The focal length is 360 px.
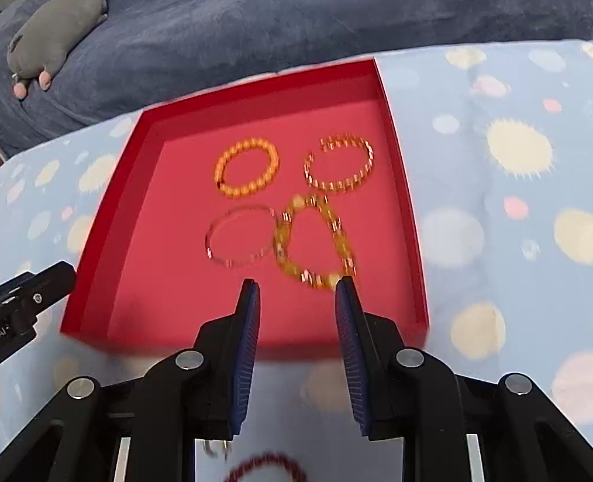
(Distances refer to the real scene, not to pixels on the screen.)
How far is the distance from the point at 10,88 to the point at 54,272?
1.15 m

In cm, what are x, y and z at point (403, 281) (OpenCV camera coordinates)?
(6.8, 2.7, 22.4)

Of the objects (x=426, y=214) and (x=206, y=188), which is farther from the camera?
(x=206, y=188)

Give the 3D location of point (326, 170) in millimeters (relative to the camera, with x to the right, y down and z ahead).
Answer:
(25, -57, 292)

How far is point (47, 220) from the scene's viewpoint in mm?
375

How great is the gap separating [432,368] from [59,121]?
1.15 metres

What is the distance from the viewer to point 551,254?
0.20m

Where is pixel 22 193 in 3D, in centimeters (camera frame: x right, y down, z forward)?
(-41.8, -5.9, 43.5)

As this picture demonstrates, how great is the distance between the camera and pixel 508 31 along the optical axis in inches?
24.31

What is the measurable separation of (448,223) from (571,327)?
0.372ft

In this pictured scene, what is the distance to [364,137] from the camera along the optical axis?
0.30m

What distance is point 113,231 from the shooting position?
11.26 inches

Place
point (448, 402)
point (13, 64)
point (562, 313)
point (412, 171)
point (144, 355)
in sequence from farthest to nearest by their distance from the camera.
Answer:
point (13, 64) > point (412, 171) > point (144, 355) > point (562, 313) > point (448, 402)

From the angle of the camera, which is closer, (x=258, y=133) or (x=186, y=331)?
(x=186, y=331)

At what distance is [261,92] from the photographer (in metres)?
0.32

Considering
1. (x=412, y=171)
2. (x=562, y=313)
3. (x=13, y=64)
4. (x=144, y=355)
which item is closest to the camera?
(x=562, y=313)

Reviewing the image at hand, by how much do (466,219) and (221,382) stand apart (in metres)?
0.21

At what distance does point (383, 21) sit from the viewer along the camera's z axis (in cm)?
66.0

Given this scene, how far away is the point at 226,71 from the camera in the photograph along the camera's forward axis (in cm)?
76.7

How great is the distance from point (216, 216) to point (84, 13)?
112.9 centimetres

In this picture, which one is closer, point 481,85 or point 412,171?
point 412,171

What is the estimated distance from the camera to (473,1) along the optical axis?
591 millimetres

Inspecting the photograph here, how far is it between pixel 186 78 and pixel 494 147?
2.455ft
